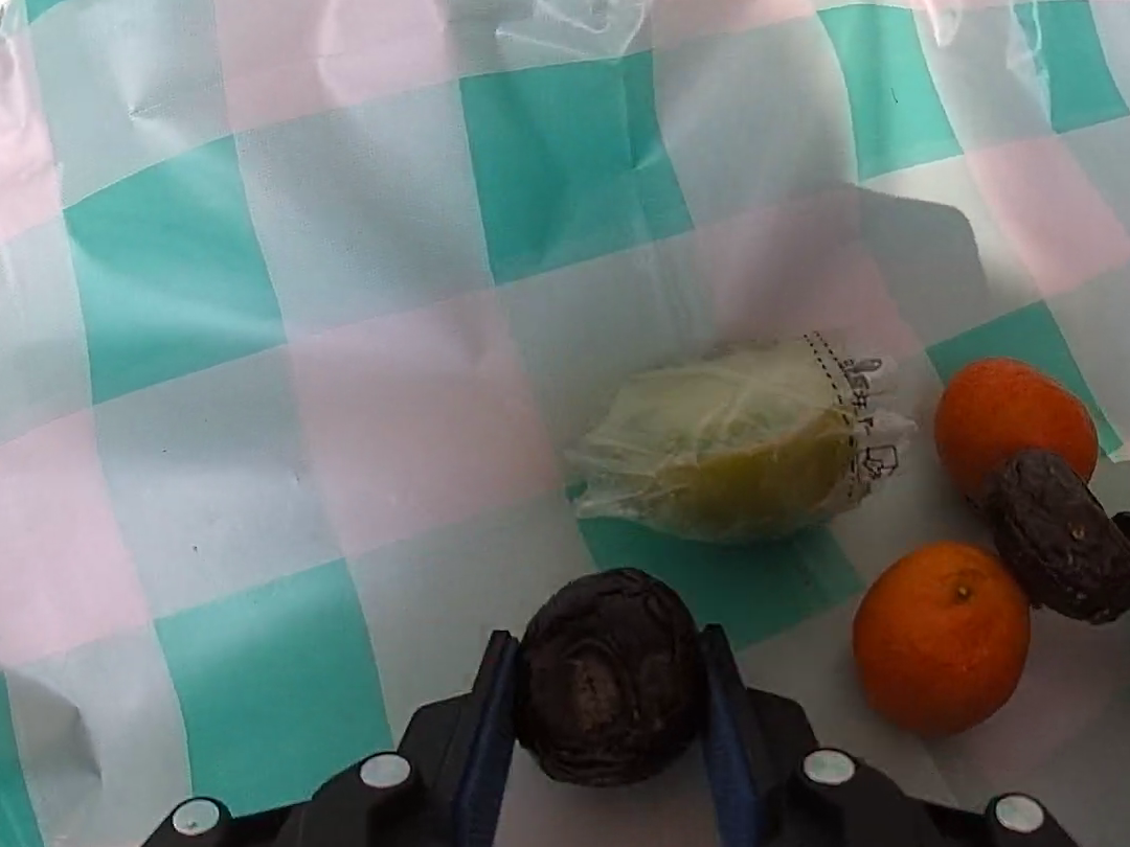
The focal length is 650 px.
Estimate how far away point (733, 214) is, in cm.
15.1
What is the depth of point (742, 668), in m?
0.132
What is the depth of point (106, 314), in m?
0.108
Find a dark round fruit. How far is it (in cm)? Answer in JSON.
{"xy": [610, 707], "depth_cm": 10.1}
